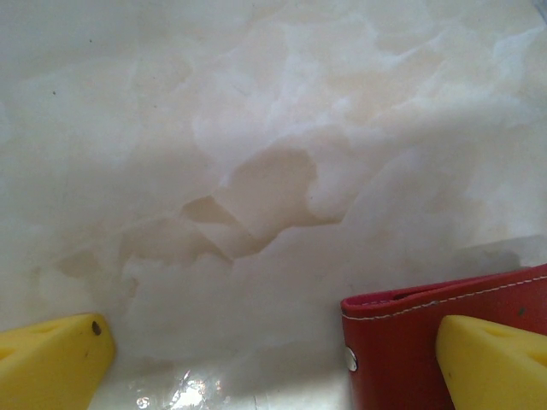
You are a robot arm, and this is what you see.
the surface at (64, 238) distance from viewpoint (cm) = 8.9
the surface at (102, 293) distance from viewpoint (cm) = 9.2
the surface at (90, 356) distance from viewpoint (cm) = 8.7
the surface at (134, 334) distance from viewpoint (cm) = 9.4
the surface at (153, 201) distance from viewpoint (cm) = 9.3
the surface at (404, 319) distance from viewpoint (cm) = 9.3
